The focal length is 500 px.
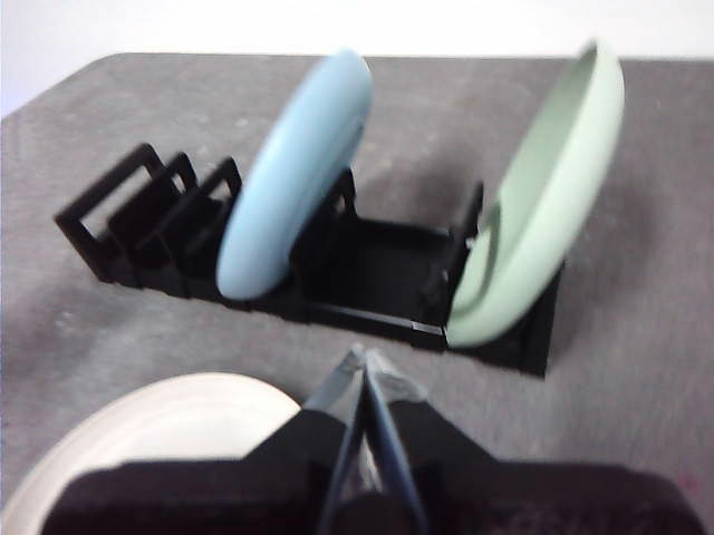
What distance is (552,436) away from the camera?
305mm

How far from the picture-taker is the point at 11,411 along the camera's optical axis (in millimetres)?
381

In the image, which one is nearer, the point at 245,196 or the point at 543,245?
the point at 543,245

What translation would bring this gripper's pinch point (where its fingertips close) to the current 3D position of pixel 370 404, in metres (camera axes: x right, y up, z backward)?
(0.001, -0.004, 0.026)

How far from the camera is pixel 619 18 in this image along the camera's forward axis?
23.33 inches

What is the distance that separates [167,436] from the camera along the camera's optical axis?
337 mm

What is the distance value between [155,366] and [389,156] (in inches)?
12.44

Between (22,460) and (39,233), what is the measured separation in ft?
0.929

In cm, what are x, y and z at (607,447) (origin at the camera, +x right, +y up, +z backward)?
(14.1, -10.6, -29.6)

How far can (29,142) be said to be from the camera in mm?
707

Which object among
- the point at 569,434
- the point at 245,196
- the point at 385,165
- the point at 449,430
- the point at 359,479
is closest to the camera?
the point at 449,430

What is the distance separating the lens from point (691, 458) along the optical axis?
0.930 feet

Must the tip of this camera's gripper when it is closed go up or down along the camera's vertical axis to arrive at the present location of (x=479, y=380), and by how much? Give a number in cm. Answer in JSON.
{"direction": "down", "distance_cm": 5.1}

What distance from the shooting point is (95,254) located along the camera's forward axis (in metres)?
0.449

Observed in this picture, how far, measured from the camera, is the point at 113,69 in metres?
0.856

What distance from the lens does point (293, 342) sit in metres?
0.387

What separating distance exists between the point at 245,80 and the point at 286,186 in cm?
53.4

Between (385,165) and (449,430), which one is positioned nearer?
(449,430)

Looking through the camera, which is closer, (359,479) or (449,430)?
(449,430)

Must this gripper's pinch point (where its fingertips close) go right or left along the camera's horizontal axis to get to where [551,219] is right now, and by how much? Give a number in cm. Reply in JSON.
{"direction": "right", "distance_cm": 8.1}

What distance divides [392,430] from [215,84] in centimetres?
76.2

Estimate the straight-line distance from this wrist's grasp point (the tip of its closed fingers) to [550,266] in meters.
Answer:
0.134

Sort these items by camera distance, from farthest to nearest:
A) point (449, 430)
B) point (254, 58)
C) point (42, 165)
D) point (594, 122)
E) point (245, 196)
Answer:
point (254, 58) → point (42, 165) → point (245, 196) → point (594, 122) → point (449, 430)

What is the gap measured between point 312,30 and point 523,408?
0.641 m

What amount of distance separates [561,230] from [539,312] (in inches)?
3.26

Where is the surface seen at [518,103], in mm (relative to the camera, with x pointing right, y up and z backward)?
(176, 189, -585)

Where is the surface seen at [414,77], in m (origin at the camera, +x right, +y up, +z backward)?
(0.065, 0.251, -0.670)
